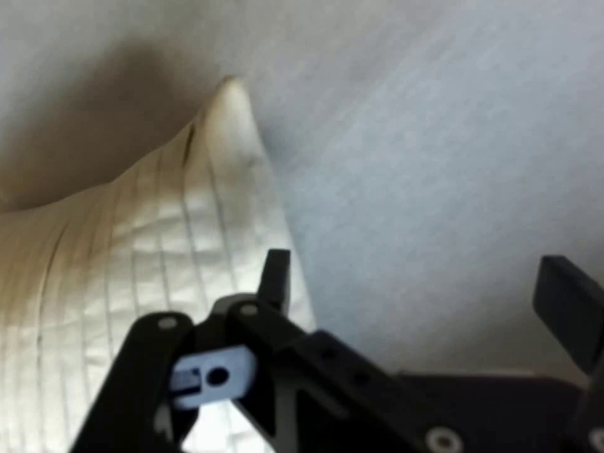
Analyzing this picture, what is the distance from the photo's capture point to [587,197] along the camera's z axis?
0.243 meters

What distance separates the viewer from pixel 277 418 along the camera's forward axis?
0.101m

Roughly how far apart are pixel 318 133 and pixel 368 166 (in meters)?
0.034

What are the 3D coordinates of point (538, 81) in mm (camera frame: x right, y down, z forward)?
(118, -72, 226)

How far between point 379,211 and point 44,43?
22.5 centimetres

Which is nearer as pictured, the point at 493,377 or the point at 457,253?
the point at 493,377

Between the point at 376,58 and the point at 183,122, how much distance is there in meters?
0.122

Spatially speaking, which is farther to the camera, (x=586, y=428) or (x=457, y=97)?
(x=457, y=97)

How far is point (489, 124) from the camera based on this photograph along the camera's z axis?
0.240 m

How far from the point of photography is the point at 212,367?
112mm

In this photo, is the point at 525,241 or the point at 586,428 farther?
the point at 525,241

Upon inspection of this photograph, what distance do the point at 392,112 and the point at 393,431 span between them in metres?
0.206

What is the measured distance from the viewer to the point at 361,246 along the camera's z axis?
0.288 metres

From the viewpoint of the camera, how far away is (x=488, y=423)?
0.268ft

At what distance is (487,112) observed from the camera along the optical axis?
23.8cm

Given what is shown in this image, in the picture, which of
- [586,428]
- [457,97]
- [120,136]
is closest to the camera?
[586,428]

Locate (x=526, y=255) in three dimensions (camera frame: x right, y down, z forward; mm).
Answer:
(131, 17, 264)

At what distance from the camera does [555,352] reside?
287 mm

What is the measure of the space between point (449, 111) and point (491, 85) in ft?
0.077

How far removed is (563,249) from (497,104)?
9.3 cm

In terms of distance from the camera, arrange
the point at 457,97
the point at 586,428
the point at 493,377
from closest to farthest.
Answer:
the point at 586,428 < the point at 493,377 < the point at 457,97

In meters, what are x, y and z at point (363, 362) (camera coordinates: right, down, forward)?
(0.012, 0.027, 0.089)

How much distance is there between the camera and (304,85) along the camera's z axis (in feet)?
0.841
